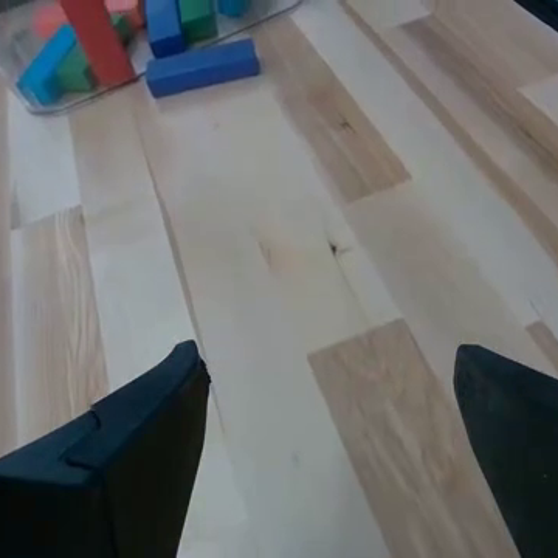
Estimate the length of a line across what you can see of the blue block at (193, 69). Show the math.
Physical size ≈ 7.5 cm
Edge pixels: (148, 80), (256, 55)
Size in the image = sqrt((256 - 148)^2 + (80 - 55)^2) = 111 px
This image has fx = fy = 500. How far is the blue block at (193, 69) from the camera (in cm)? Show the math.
Depth = focal length * physical size / size in the image = 500 * 7.5 / 111 = 33.8 cm
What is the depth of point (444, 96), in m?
0.302
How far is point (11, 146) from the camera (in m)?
0.341
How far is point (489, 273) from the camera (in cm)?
22.9
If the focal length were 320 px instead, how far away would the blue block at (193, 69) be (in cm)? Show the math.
Depth = focal length * physical size / size in the image = 320 * 7.5 / 111 = 21.6 cm
